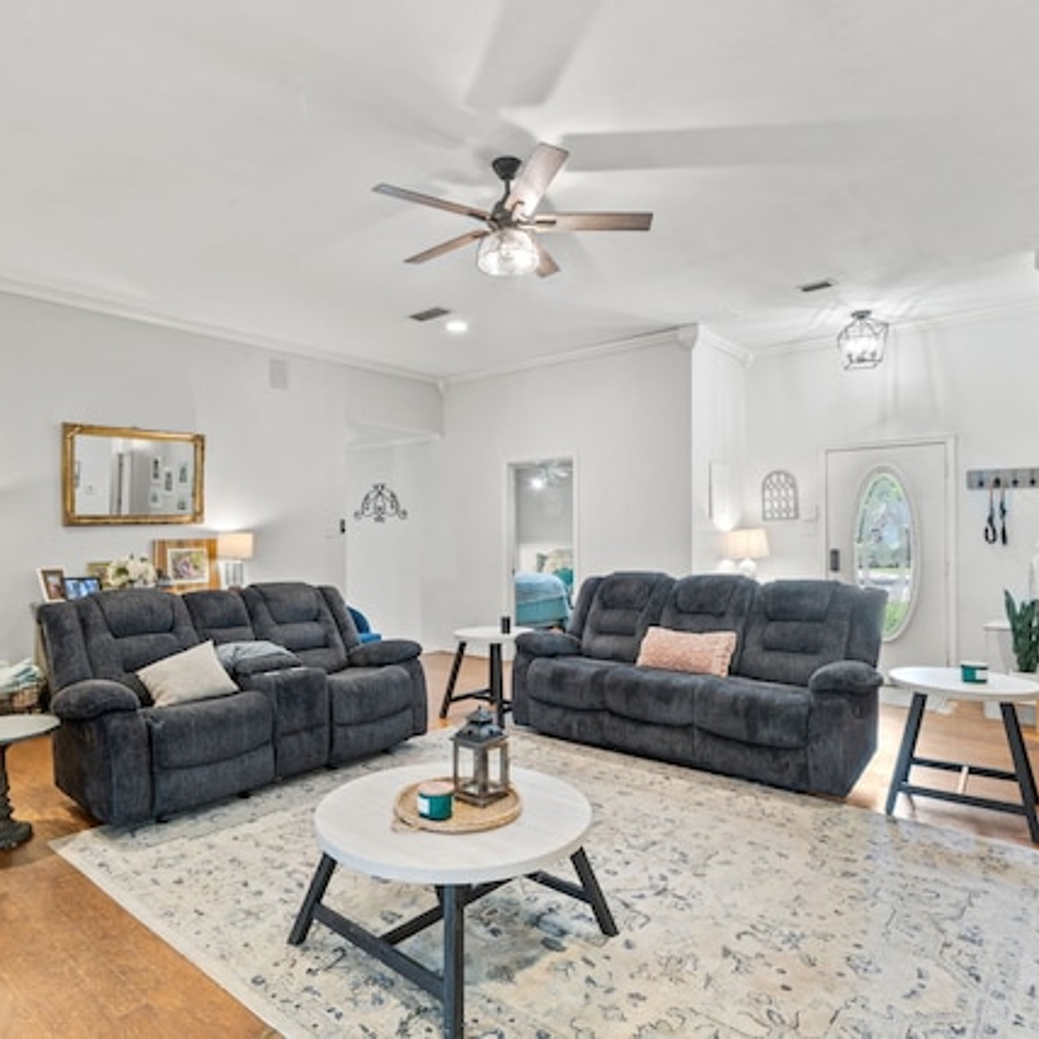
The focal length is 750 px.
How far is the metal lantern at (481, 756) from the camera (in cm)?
246.1
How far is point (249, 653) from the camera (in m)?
4.062
